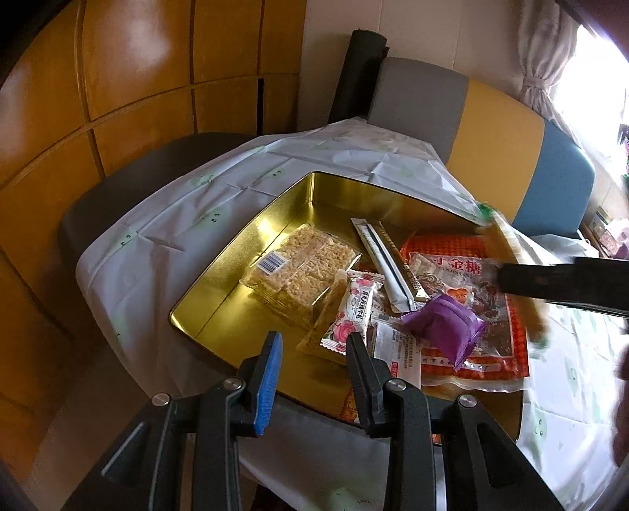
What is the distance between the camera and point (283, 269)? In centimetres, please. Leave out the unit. 22.0
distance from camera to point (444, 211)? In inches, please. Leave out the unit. 10.7
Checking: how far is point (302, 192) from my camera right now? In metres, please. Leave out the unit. 0.306
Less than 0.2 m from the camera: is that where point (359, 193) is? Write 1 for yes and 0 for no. 0
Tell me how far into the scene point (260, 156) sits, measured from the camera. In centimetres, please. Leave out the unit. 45.7
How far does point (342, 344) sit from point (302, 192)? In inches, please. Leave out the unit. 8.5
